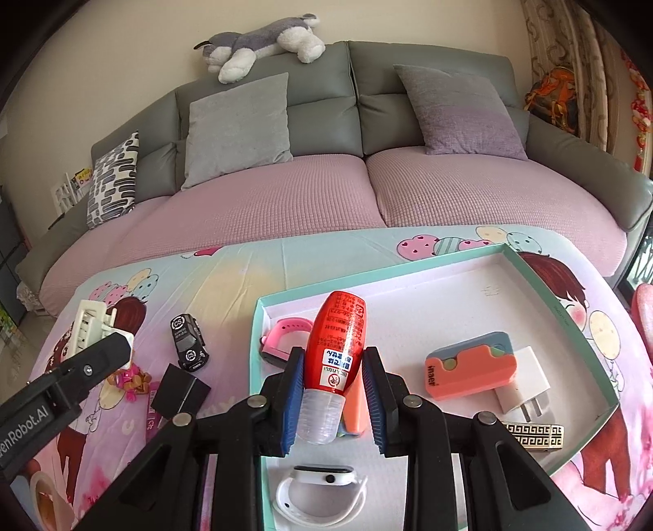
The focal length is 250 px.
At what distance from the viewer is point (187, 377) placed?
186mm

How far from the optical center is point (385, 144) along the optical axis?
76.2 centimetres

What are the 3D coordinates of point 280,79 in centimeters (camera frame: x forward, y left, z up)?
(65.3, 17.9, 75.1)

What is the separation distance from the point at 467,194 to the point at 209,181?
2.385 ft

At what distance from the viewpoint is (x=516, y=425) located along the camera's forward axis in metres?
0.12

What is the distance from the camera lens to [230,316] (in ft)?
0.88

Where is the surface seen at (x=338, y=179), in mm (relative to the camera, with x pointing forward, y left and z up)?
(548, -18, 254)

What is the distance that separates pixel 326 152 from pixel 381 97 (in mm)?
313

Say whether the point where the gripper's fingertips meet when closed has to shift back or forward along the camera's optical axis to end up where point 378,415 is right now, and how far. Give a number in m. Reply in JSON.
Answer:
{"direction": "back", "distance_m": 0.049}

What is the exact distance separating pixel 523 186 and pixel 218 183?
32.49 inches

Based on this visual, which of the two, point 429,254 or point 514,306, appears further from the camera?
point 429,254

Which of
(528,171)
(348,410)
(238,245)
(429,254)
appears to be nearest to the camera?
(348,410)

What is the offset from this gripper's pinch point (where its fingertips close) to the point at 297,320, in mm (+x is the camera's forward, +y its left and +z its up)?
(96, 32, 8)

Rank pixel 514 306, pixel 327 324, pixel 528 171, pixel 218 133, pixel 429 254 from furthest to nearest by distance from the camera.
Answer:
pixel 218 133 → pixel 528 171 → pixel 429 254 → pixel 514 306 → pixel 327 324

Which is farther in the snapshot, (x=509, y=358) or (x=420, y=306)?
(x=420, y=306)

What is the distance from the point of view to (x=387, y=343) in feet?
0.70

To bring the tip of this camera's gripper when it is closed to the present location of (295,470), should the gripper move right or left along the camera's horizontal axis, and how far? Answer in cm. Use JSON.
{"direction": "left", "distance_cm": 2.3}

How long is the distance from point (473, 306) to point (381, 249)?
0.14 metres

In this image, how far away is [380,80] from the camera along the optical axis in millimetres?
687

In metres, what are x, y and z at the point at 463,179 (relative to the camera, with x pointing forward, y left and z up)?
(0.460, -0.293, 0.242)

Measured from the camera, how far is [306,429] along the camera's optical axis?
0.10m

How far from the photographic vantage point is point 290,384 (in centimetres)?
9.0

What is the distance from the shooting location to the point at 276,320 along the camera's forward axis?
0.25m

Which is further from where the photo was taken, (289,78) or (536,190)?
(289,78)

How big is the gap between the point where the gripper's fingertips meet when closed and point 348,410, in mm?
55

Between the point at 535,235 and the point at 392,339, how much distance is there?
30.8 cm
